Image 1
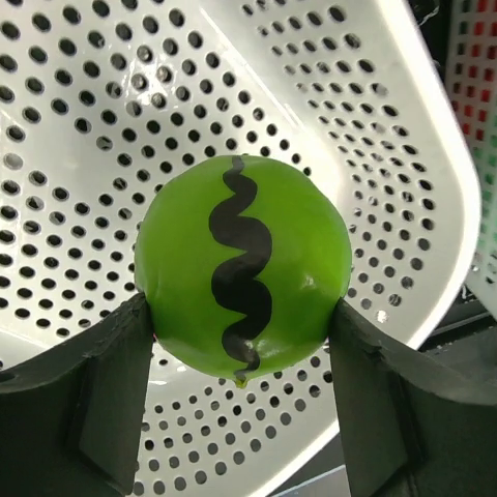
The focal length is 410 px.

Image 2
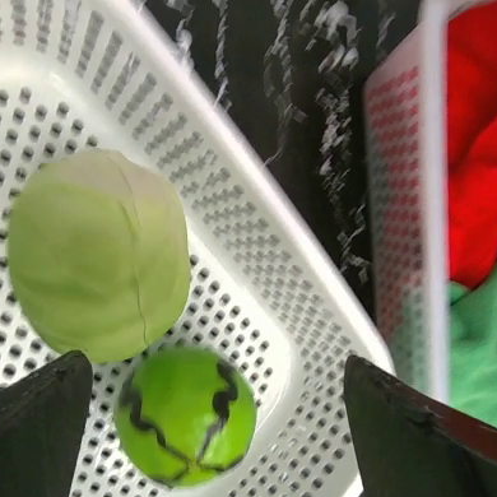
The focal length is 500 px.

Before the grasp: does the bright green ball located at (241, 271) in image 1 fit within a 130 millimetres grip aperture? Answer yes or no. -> Yes.
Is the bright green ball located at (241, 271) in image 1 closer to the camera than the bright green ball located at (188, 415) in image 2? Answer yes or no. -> Yes.
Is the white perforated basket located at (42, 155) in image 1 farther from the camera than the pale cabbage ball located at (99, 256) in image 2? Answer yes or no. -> No.
